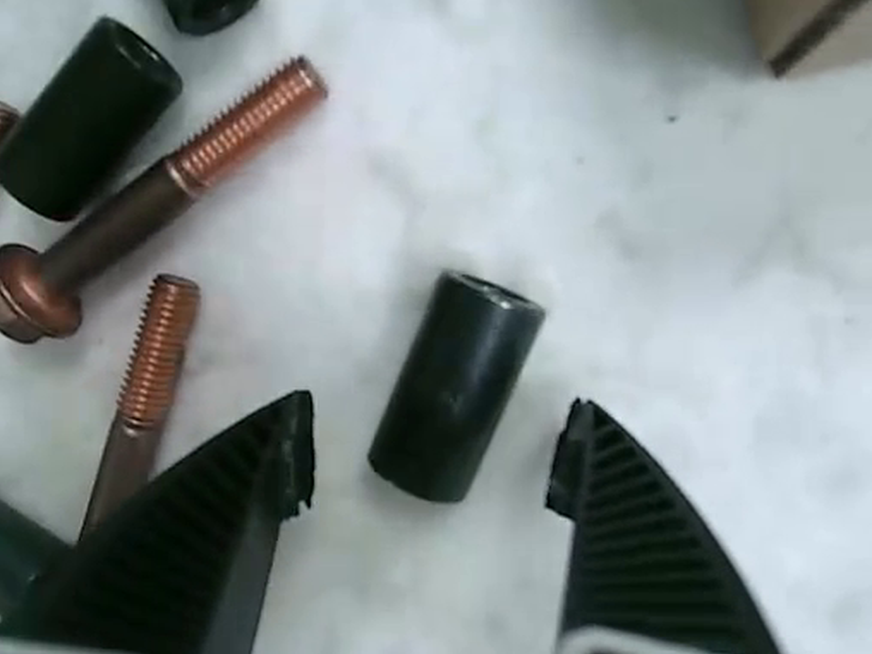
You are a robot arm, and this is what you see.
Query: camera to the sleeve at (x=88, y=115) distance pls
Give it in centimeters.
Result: 13.0 centimeters
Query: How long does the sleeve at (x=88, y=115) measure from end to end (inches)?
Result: 1.4 inches
